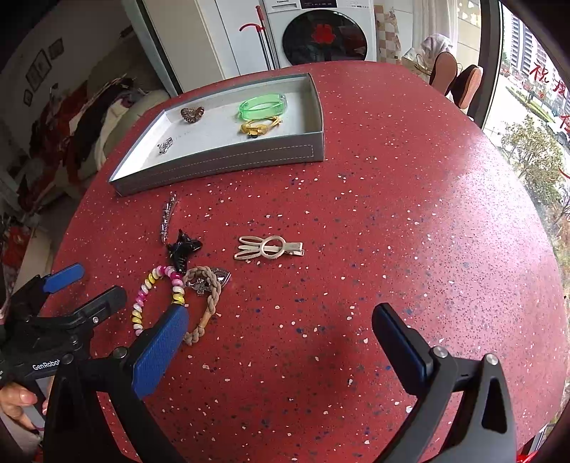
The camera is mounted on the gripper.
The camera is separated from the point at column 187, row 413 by 0.12 m.
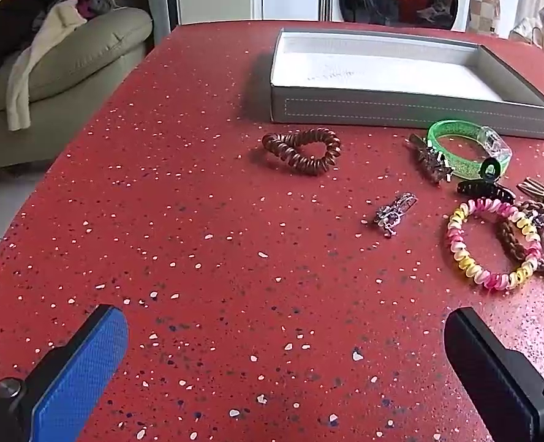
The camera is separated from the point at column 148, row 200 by 0.26 m.
